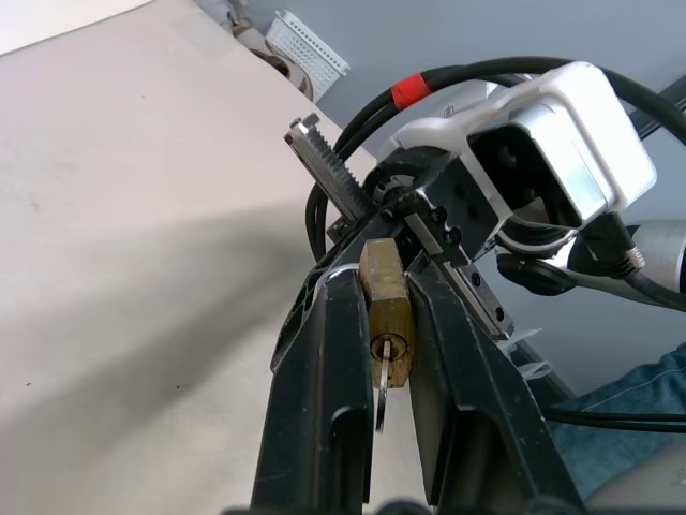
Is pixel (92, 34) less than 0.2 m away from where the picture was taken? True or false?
False
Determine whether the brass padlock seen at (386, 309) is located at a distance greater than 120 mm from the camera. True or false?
False
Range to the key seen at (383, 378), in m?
0.085 m
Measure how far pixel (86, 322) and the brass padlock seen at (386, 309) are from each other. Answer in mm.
179 mm
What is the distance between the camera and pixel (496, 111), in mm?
137 mm
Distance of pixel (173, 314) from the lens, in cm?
24.0 cm
